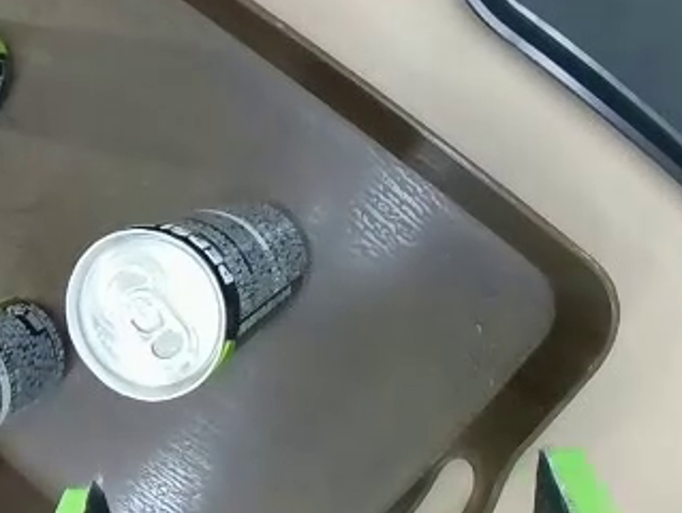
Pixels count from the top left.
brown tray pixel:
(432, 263)
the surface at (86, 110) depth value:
33.5 centimetres.
